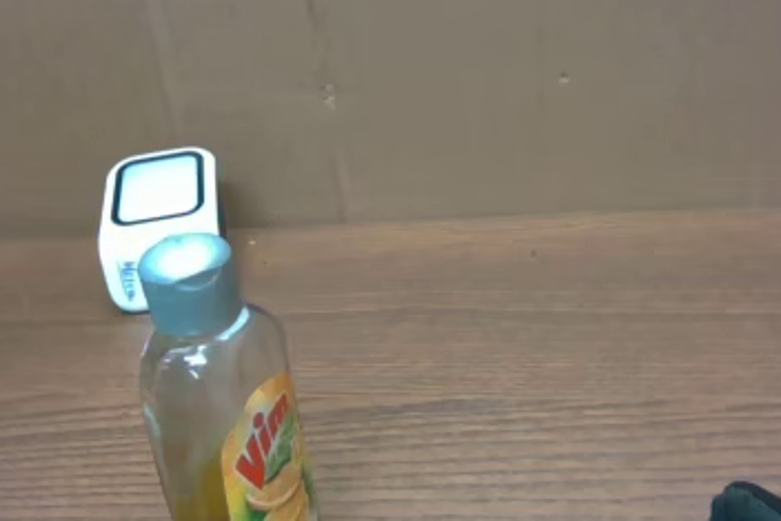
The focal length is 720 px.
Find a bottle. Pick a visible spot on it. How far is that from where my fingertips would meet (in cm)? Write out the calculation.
Where the fingertips would meet: at (362, 515), depth: about 9.5 cm
Bottle: at (216, 375), depth: about 24.0 cm
Ahead = object depth - fingertip depth = 24.0 - 9.5 = 14.5 cm
Right of the fingertips: about -4.9 cm
Down from the fingertips: about 0.7 cm
Total distance = sqrt(ahead^2 + right^2 + down^2) = sqrt(14.5^2 + (-4.9)^2 + 0.7^2) = 15.3 cm
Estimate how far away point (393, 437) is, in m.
0.384
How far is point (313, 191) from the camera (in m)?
0.657
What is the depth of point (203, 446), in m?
0.243
